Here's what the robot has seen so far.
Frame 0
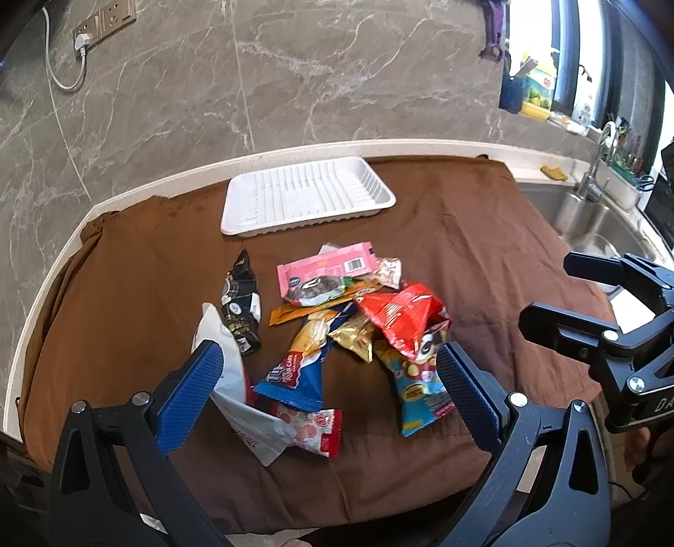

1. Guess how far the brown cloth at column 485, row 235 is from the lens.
Around 389 mm
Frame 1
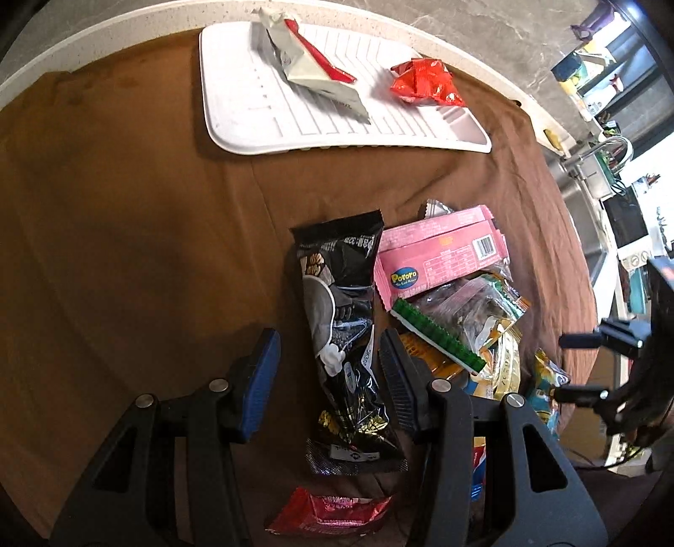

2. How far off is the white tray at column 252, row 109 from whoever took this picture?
Around 176 mm
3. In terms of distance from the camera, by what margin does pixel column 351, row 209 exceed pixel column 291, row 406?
Around 44 mm
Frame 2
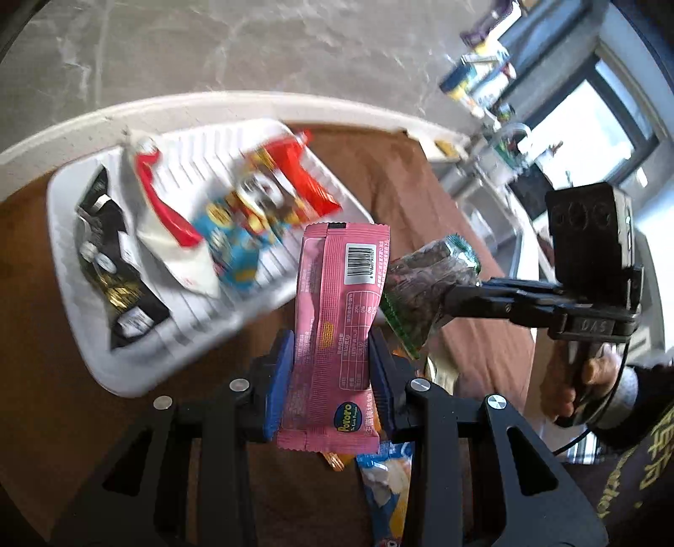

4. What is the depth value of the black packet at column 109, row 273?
Around 146 mm
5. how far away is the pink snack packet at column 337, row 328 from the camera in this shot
Around 116 mm
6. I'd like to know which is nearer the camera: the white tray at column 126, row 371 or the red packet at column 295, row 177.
The white tray
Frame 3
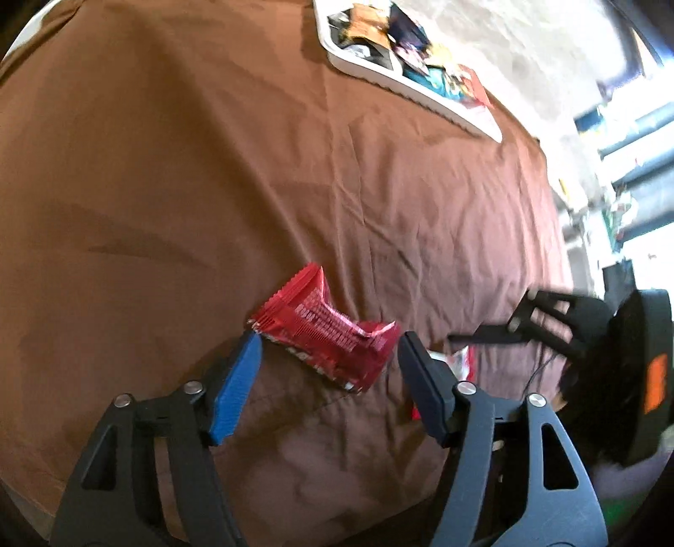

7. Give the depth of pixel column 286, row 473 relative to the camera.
Around 122 mm
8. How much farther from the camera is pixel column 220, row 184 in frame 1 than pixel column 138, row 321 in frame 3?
50 mm
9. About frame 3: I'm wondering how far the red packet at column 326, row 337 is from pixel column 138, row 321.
Around 103 mm
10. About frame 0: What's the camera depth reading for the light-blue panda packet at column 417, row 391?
Around 203 mm
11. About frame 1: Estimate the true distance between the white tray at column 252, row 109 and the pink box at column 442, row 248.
Around 185 mm
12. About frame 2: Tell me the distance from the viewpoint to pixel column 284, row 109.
Around 322 mm
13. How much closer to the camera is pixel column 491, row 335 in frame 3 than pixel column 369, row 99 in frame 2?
229 mm
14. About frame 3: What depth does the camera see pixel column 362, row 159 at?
Around 196 mm
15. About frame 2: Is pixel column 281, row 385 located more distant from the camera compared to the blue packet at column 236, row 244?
No
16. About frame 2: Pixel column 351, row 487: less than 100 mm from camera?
No
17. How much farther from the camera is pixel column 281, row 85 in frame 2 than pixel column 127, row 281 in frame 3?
163 mm
